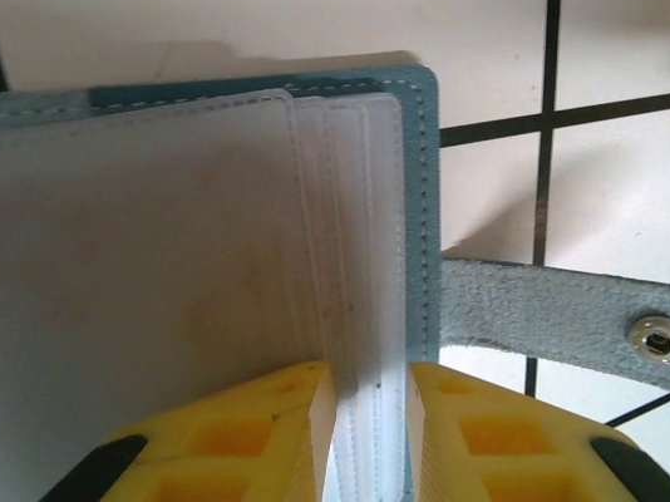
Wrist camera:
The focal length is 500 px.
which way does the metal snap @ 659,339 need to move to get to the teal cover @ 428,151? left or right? left
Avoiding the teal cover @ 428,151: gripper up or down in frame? down
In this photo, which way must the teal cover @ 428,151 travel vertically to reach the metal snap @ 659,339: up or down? down
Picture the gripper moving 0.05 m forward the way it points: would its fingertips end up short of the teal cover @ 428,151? no
